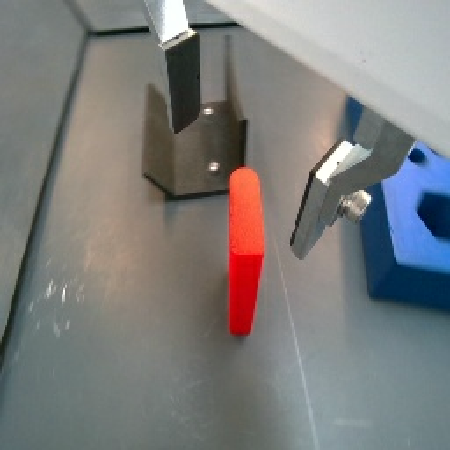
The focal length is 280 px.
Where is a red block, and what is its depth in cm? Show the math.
Pixel: (245, 250)
Opposite edges: (229, 251), (264, 251)
Size in pixels = 264 − 229 = 35 px
Actual size ≈ 2.0 cm
Depth = focal length × actual size ÷ size in pixels = 280 × 2.0 ÷ 35 = 16.0 cm
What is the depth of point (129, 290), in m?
0.26
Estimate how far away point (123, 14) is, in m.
0.47
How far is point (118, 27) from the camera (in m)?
0.47
